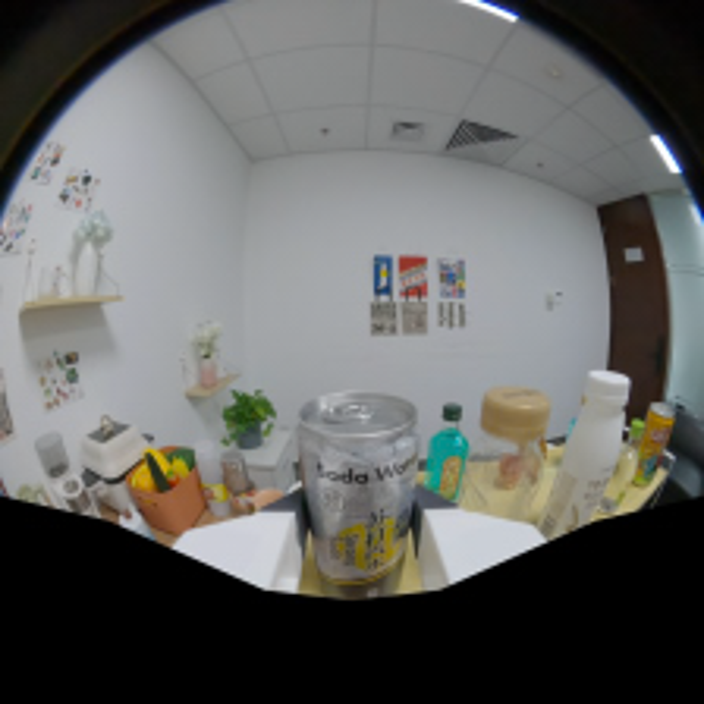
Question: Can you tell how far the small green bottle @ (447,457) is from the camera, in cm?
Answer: ~22.4 centimeters

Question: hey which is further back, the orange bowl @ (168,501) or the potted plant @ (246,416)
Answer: the potted plant

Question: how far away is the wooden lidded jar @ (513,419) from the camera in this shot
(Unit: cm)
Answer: ~11.0 centimeters

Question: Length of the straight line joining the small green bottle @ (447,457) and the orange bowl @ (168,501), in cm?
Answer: ~58.7 centimeters

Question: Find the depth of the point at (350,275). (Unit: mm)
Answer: ~1862 millimeters

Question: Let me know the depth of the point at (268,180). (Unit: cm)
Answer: ~175.0 centimeters

